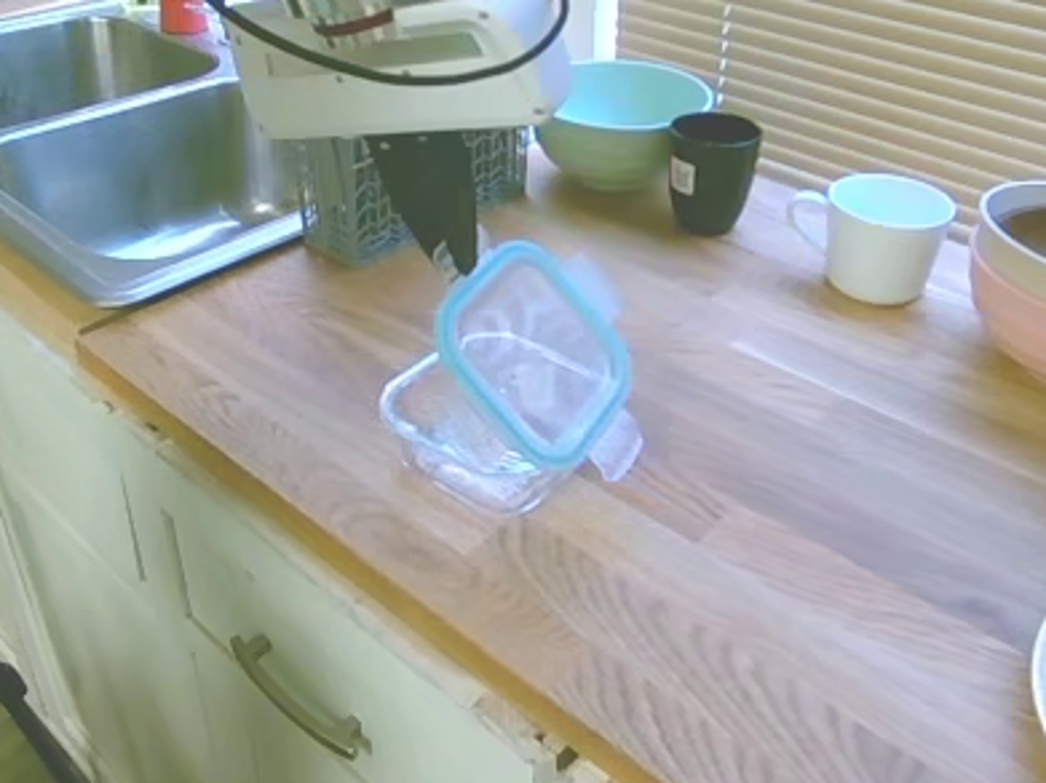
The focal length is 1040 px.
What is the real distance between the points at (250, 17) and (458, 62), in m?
0.13
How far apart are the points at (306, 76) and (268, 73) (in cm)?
2.7
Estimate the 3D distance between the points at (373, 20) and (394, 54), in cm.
2.6
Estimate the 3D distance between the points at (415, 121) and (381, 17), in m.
0.06
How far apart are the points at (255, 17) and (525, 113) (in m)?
0.17
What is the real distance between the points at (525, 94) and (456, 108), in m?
0.04
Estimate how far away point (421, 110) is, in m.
0.56
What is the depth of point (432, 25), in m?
0.52
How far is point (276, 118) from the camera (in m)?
0.61
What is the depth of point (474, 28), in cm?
51.1
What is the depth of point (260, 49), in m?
0.58
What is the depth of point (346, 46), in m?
0.56
